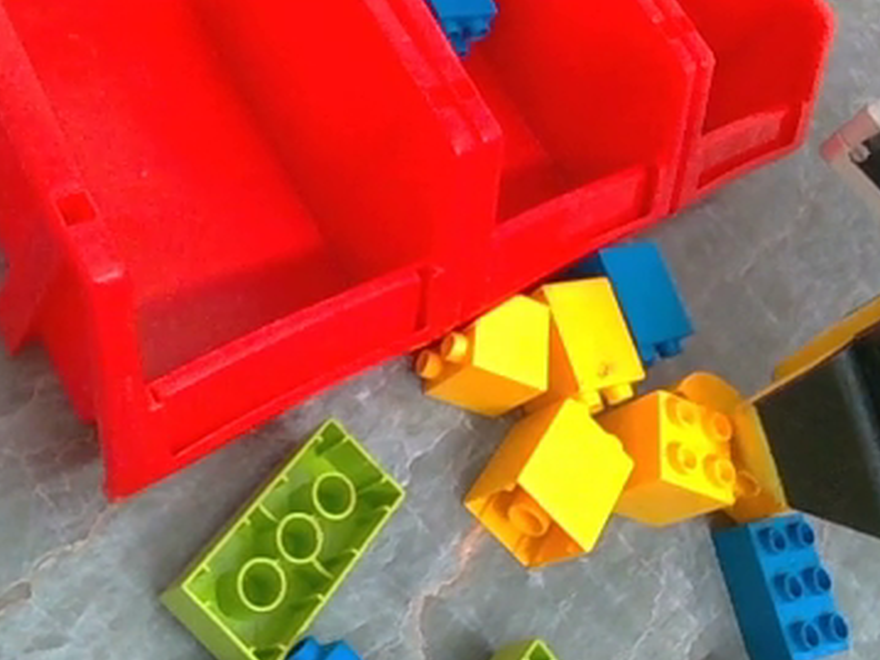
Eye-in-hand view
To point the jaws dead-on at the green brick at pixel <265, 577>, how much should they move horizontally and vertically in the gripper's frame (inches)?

left: 1.6 in, down: 5.0 in

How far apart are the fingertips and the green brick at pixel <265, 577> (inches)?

6.9 in

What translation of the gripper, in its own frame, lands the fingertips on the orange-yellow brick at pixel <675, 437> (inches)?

right: 3.3 in, down: 5.4 in, forward: 7.3 in

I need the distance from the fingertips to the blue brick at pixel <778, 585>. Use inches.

11.5 in

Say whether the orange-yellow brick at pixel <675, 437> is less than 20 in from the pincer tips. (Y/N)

Y

